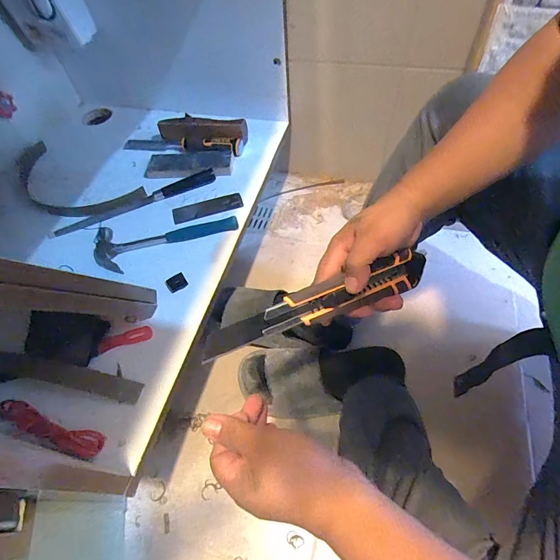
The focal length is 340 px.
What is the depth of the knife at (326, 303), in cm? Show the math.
Edge pixels: (206, 342), (425, 263)
Real size across the line of sight ≈ 23.3 cm
Size in pixels = sqrt((425 - 206)^2 + (342 - 263)^2) = 233 px
Distance from the camera = focal length * real size / size in pixels = 340 * 23.3 / 233 = 34.0 cm
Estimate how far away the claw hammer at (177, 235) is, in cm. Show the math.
Edge pixels: (94, 239), (238, 227)
Real size across the line of sight ≈ 26.3 cm
Size in pixels = sqrt((238 - 94)^2 + (239 - 227)^2) = 144 px
Distance from the camera = focal length * real size / size in pixels = 340 * 26.3 / 144 = 62.1 cm
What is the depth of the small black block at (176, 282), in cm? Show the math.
Edge pixels: (167, 288), (185, 278)
Real size across the line of sight ≈ 3.5 cm
Size in pixels = sqrt((185 - 167)^2 + (288 - 278)^2) = 21 px
Distance from the camera = focal length * real size / size in pixels = 340 * 3.5 / 21 = 56.7 cm
